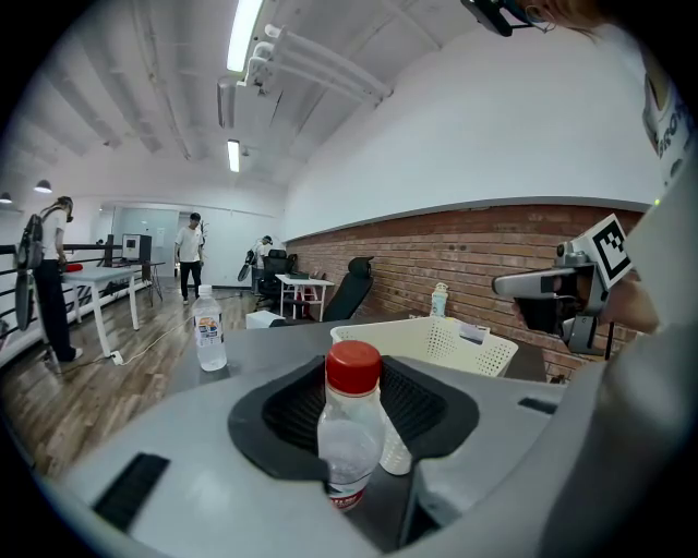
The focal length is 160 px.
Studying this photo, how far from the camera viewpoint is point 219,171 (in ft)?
10.74

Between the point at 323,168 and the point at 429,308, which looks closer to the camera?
the point at 429,308

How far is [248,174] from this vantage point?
372.3cm

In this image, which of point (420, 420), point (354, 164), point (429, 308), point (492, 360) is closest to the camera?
point (420, 420)

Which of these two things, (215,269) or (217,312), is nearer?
(217,312)

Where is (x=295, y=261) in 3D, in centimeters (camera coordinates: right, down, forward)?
(-121.4, -35.5, 351.7)

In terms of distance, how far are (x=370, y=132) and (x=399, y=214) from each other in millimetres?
1089

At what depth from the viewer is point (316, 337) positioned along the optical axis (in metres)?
0.57

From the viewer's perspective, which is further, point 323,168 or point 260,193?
point 260,193

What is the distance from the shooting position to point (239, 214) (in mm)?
3796

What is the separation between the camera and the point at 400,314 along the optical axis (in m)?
0.98

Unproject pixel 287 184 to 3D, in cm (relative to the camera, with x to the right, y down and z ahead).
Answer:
(-184.3, -272.1, 430.4)

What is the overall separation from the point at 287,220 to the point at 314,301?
2.94m

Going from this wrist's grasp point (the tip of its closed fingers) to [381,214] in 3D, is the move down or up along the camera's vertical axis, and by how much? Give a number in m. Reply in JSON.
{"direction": "up", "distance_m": 0.557}

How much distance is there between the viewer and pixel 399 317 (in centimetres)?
91.0

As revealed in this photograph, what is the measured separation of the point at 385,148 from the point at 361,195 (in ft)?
1.58

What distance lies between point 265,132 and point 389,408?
3.40 metres

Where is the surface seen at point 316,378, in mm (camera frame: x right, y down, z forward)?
(-19, 58, 84)

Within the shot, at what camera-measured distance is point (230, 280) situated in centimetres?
387.9

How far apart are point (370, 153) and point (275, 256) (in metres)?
2.50

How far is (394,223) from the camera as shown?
52.00 inches

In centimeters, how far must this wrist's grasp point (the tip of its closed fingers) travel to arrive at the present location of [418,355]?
43.6

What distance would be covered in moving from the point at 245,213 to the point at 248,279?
5.999 ft

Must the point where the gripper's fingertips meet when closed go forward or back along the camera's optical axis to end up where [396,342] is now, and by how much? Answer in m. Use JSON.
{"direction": "forward", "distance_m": 0.294}

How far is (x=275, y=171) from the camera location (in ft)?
11.79

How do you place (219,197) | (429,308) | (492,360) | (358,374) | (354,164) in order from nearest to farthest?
(358,374) → (492,360) → (429,308) → (354,164) → (219,197)

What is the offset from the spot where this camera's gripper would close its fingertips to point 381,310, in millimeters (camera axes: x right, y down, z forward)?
(262, 235, 1295)
